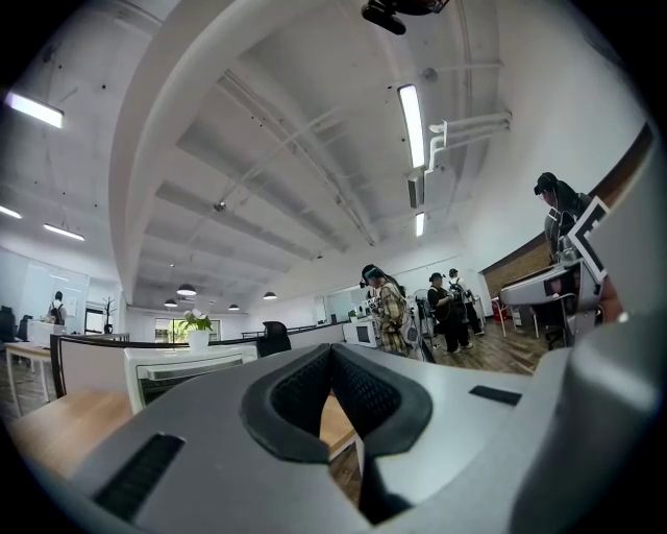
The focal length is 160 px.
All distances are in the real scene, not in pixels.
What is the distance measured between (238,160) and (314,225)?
2.433 meters

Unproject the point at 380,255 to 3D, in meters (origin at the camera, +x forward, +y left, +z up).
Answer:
(5.126, -1.733, 0.460)

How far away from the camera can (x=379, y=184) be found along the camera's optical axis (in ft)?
9.283

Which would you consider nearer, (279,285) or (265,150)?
(265,150)

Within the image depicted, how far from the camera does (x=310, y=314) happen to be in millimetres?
5592

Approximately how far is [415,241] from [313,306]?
4156mm

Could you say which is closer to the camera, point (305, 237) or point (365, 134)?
point (365, 134)

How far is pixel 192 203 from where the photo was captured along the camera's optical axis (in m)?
2.521

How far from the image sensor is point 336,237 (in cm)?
492.5

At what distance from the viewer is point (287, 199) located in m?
3.058

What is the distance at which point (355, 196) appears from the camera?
10.182ft

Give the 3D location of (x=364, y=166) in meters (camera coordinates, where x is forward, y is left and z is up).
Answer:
(2.401, -0.602, 1.765)

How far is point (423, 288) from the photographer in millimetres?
4320

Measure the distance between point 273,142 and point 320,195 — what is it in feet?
4.687

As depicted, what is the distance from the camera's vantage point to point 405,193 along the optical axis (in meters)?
3.106

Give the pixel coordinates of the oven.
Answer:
(172, 370)

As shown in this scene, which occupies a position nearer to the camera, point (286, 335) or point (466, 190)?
point (286, 335)

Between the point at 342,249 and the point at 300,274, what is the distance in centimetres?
193.2
